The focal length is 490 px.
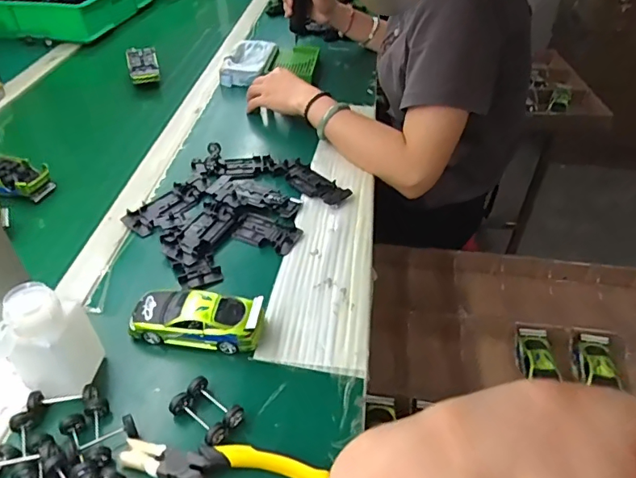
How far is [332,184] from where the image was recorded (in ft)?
2.216

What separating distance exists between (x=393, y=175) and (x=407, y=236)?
0.391 meters

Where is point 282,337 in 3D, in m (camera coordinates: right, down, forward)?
(-0.036, 0.098, 0.494)

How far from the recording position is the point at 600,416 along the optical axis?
0.088 meters

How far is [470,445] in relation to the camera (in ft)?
0.297

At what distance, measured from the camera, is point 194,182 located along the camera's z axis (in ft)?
2.206

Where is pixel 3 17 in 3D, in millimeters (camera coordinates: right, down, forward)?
(-648, -456, 1016)

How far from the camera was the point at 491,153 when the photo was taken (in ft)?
2.663

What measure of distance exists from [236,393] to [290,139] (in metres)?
0.464

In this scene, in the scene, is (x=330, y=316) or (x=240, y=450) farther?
(x=330, y=316)

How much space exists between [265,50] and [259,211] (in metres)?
0.473

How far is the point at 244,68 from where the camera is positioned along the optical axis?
0.904 m

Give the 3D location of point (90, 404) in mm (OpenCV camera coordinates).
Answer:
(-195, 142, 422)

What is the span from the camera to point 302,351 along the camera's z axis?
1.581 ft

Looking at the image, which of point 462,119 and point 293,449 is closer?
point 293,449

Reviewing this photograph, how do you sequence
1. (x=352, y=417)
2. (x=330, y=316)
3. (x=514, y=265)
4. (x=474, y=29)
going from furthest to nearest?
(x=514, y=265) > (x=474, y=29) > (x=330, y=316) > (x=352, y=417)

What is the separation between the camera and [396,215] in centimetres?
105.8

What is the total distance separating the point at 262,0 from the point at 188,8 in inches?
9.88

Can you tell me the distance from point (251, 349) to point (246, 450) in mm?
104

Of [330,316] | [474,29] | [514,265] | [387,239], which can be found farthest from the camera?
[387,239]

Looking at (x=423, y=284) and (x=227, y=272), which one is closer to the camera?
(x=227, y=272)

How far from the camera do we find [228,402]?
0.444 meters

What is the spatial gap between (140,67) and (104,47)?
236mm
